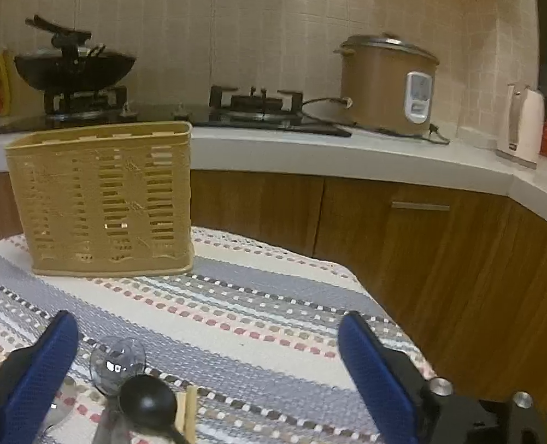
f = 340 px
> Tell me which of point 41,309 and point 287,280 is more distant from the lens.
point 287,280
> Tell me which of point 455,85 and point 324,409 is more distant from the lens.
point 455,85
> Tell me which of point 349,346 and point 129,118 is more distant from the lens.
point 129,118
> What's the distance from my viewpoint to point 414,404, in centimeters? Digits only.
6.7
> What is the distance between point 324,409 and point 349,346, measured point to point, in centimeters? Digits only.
13.9
